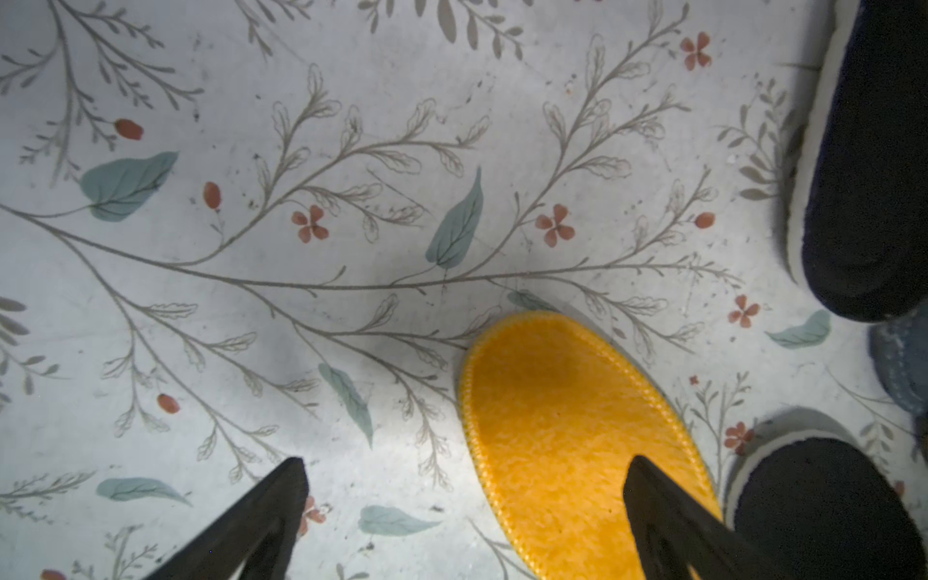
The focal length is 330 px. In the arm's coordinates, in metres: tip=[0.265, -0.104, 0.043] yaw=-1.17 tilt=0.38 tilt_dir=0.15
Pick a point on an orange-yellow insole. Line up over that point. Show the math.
Orange-yellow insole: pixel (562, 409)
Where the gripper would land: (457, 424)
Offset right in the picture ~ 0.039 m
Offset up in the picture ~ 0.005 m
Picture right, in the arm's axes = (cos(yaw), sin(yaw)) = (cos(-1.17), sin(-1.17)) = (0.390, -0.921)
Picture up, in the arm's axes = (-sin(yaw), cos(yaw)) = (0.921, 0.390)
Move = offset right * picture right + offset up * picture up = 0.039 * (0.390, -0.921) + 0.005 * (0.921, 0.390) = (0.020, -0.034) m
Goal = tip + move = (0.265, -0.104) + (0.020, -0.034) = (0.285, -0.138) m
Distance to move = sqrt(0.020**2 + (-0.034)**2) = 0.039 m
Already lined up (within 0.02 m)? 0.039 >= 0.02, so no
